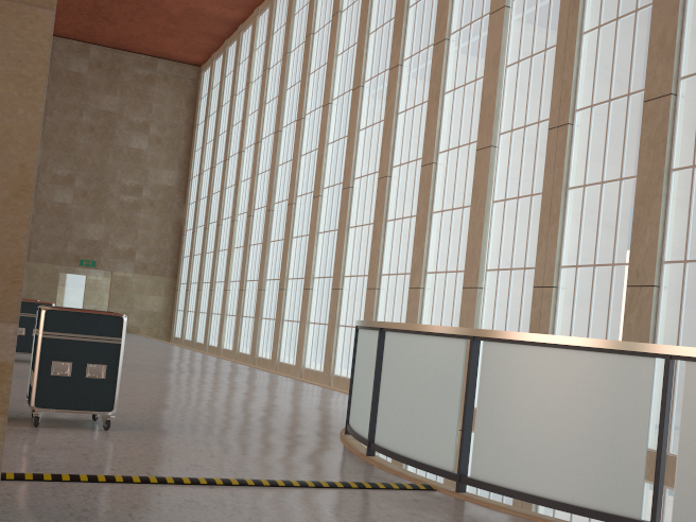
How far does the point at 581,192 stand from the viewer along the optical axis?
63.2 ft

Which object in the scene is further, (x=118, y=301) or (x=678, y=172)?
(x=118, y=301)

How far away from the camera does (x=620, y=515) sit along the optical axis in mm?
8167

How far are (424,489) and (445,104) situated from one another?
17750mm

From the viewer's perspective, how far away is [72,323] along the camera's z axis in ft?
40.4

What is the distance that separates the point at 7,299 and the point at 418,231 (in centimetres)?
2064

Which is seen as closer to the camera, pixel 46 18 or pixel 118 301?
pixel 46 18

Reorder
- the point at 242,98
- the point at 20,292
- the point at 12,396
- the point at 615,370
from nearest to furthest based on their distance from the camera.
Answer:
the point at 20,292 → the point at 615,370 → the point at 12,396 → the point at 242,98

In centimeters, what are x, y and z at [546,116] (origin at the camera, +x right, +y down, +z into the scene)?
(448, -326, 2097)

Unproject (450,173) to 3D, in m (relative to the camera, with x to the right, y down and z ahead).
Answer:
(2.77, -2.36, 25.30)

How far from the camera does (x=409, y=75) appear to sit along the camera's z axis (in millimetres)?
28815

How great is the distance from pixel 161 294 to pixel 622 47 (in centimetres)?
4548

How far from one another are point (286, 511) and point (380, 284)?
20.9 metres

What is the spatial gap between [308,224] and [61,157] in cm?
2736

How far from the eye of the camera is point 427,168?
26419 millimetres

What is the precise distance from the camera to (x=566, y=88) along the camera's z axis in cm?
2009

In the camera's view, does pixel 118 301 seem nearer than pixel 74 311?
No

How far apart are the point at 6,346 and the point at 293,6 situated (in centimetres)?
3780

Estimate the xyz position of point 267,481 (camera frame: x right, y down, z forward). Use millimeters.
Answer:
(-798, 2204, 9407)

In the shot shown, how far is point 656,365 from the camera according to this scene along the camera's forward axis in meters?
16.3

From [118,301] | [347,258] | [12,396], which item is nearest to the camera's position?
[12,396]

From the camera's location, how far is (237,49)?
5184cm

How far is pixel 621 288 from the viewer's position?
1759 cm
